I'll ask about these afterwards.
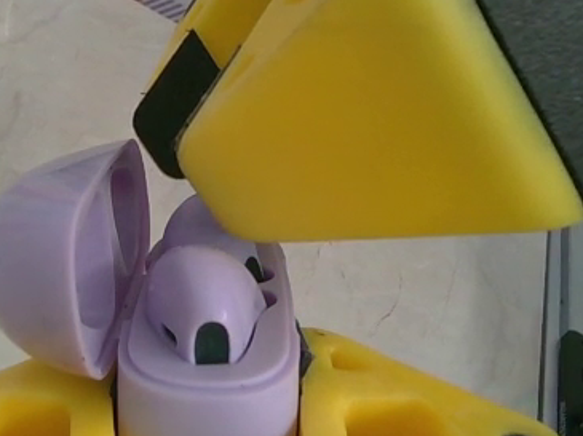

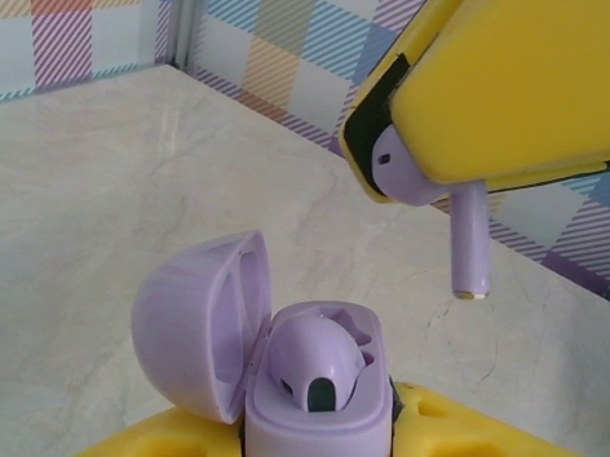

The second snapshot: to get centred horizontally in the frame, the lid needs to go right.
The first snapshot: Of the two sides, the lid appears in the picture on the left.
